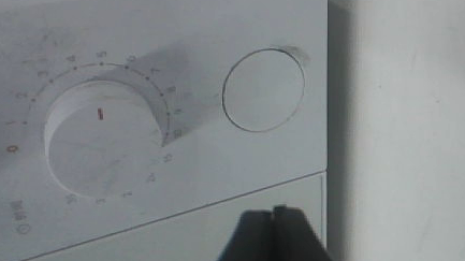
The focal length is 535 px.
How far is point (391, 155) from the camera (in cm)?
22.1
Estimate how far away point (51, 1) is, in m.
0.168
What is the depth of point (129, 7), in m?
0.178
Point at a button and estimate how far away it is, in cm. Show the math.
Position in the image: (263, 91)
Endpoints: (263, 49), (263, 131)
Size in pixels = 131 - 49 = 82 px
True size: about 3.4 cm
Distance from the camera = focal length * true size / size in pixels = 535 * 3.4 / 82 = 22.2 cm
